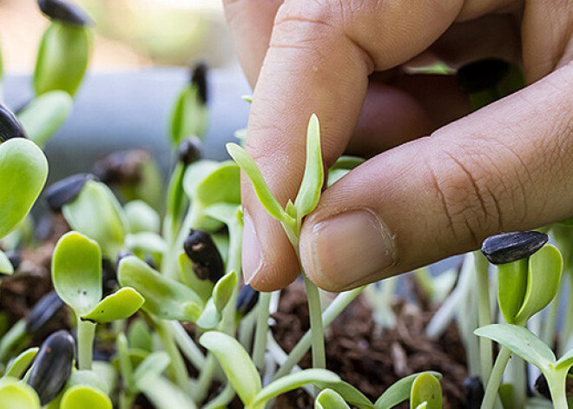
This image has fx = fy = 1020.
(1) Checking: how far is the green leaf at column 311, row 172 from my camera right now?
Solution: Close to 16.4cm.
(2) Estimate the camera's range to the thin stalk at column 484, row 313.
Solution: I'd estimate 20.0cm.
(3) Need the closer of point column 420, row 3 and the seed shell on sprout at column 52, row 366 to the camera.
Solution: Looks like the seed shell on sprout at column 52, row 366.
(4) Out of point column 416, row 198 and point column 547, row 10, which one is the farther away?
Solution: Point column 547, row 10 is further.
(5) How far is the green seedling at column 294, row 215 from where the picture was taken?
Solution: Roughly 17.6cm.
